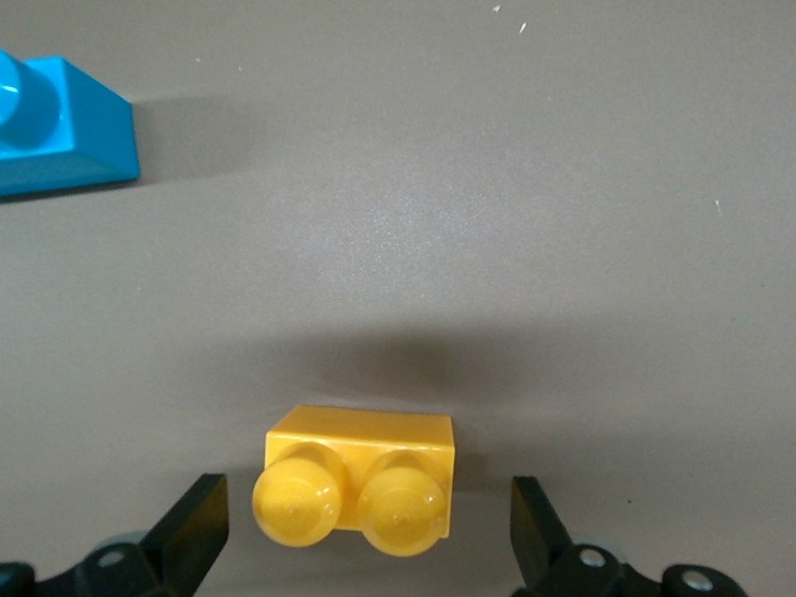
[request] Suppose the blue brick near (x=62, y=123) stays put and the yellow block near (x=358, y=478) gets nudged away from it. Seen from the camera, does the yellow block near (x=358, y=478) slide right or left?
a) right
b) left
[reply] a
[request] If a tracker's offset is estimated x minus true x (rightward positive), and it put the estimate on the yellow block near (x=358, y=478) when the truth was the blue brick near (x=62, y=123), is the offset positive or negative?
a) positive
b) negative
[reply] a
